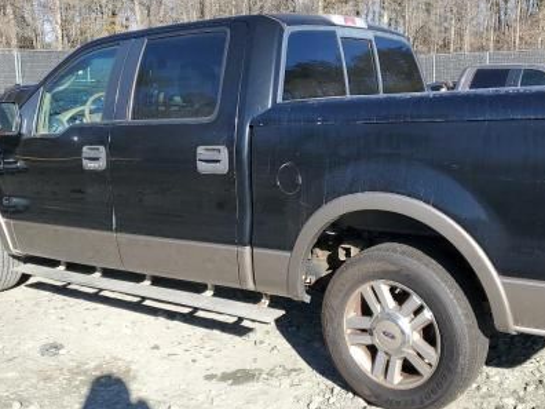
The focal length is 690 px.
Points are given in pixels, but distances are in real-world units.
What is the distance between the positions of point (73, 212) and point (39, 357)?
99 cm

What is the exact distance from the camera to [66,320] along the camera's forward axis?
5183mm

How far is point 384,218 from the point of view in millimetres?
3505

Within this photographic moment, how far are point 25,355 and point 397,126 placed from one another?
113 inches

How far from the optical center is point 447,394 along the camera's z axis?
3274 millimetres

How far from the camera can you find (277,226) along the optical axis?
3759 mm

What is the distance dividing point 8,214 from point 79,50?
144 cm

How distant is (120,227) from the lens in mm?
4569

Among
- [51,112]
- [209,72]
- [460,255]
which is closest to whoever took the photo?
[460,255]

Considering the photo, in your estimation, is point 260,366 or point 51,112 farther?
point 51,112

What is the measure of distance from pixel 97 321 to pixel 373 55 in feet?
9.01

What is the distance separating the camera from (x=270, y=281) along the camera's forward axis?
3.88m

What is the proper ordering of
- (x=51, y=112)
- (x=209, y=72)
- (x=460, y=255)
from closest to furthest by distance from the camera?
(x=460, y=255)
(x=209, y=72)
(x=51, y=112)

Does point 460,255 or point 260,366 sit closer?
point 460,255

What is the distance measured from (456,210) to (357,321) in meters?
0.86

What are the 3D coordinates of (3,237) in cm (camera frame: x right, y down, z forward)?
(-208, 26, 550)

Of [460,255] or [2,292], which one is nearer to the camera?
[460,255]

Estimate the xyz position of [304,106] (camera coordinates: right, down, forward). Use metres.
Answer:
(0.17, -0.51, 3.62)

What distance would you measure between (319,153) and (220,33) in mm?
1086

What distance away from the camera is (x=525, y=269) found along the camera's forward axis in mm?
2936

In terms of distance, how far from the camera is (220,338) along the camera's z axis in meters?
4.70

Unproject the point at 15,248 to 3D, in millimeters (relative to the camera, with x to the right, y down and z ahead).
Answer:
(-1975, 342, 5471)

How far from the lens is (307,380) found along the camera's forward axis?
3.97 meters
